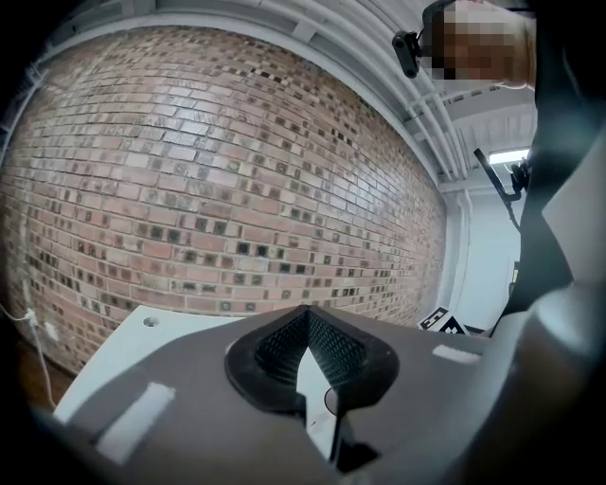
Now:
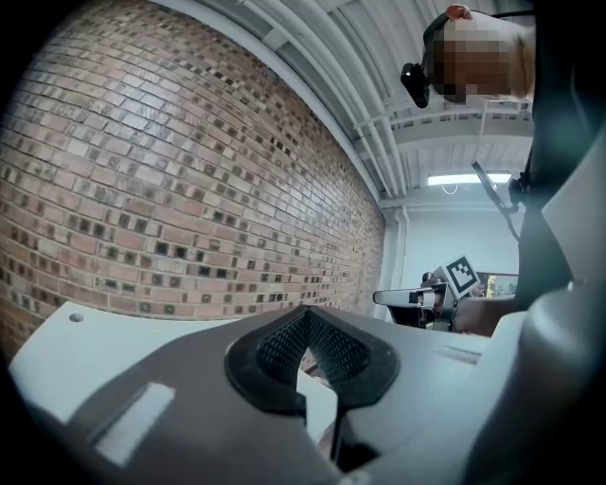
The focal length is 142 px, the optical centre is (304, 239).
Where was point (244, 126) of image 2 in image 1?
[305, 121]
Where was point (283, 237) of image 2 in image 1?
[355, 230]
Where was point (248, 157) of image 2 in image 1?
[315, 152]
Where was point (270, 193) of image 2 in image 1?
[339, 186]
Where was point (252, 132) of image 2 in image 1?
[313, 126]
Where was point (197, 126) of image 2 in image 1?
[260, 126]
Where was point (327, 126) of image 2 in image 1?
[378, 111]
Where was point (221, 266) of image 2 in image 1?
[300, 262]
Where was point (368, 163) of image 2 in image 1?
[424, 144]
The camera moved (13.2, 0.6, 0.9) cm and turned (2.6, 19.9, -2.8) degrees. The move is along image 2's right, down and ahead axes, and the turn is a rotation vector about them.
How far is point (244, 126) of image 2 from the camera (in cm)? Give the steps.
In image 1: (305, 121)
Lens distortion: too large to triangulate
Depth by eye ≈ 60.9 cm
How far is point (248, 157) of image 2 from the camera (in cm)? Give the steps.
In image 1: (315, 152)
Lens distortion: too large to triangulate
Depth by eye ≈ 65.1 cm
